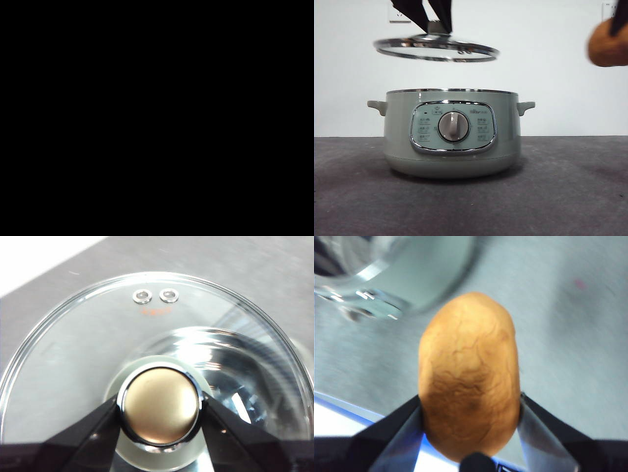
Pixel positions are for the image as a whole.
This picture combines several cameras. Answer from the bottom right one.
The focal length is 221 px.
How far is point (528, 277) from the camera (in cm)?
30.9
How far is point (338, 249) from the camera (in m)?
0.341
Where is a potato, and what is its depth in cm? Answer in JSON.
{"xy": [468, 379], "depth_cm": 9.3}
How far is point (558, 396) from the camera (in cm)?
29.1
